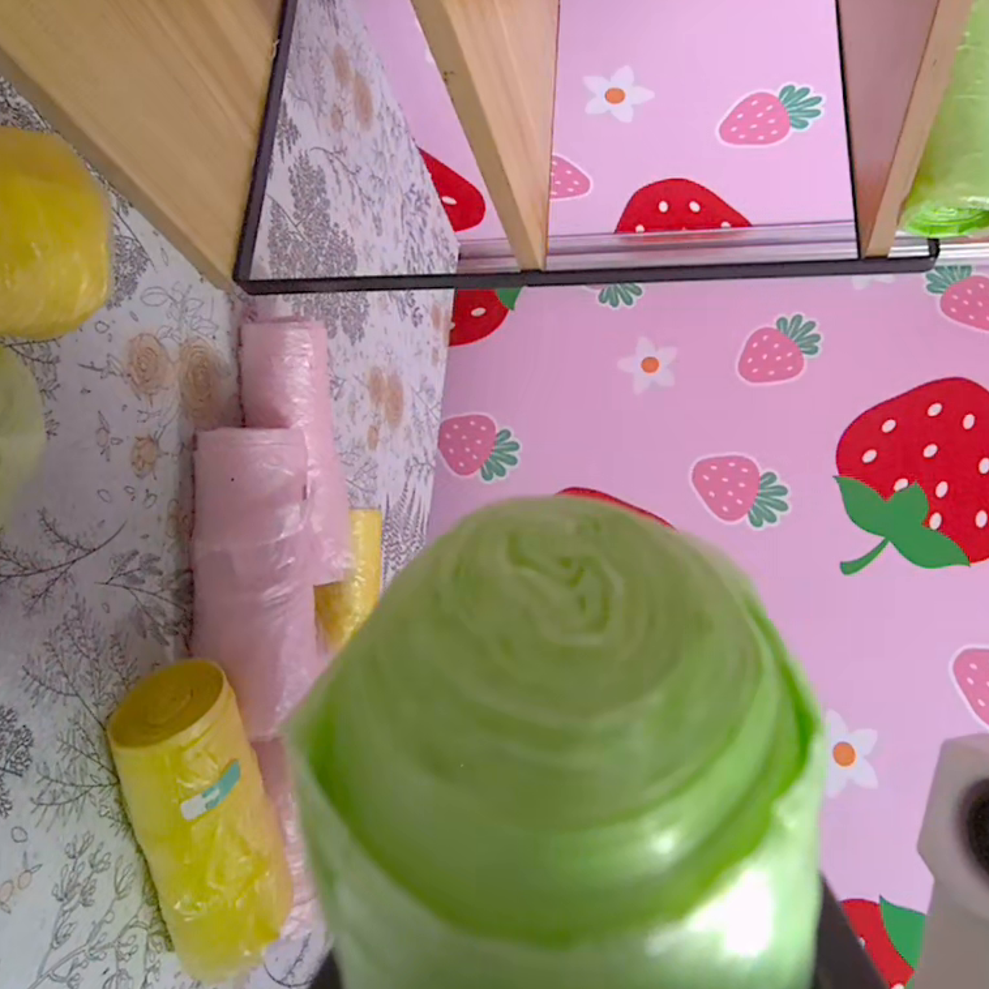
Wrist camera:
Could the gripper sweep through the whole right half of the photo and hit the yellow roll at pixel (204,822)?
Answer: no
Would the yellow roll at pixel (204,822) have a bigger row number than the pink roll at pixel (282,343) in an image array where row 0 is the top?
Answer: yes
